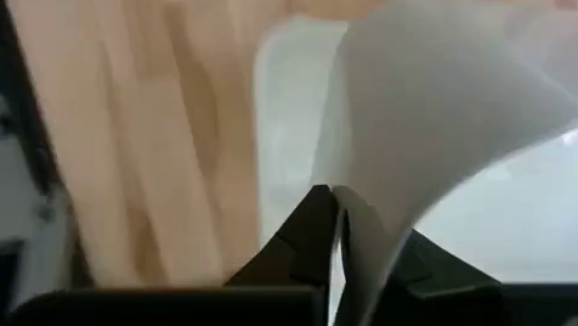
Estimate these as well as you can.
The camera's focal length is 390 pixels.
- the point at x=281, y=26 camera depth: 26.6 cm
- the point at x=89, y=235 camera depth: 29.5 cm
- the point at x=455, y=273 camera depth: 6.1 cm
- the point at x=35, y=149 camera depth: 27.5 cm
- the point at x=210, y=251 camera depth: 30.6 cm
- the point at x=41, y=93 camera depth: 26.6 cm
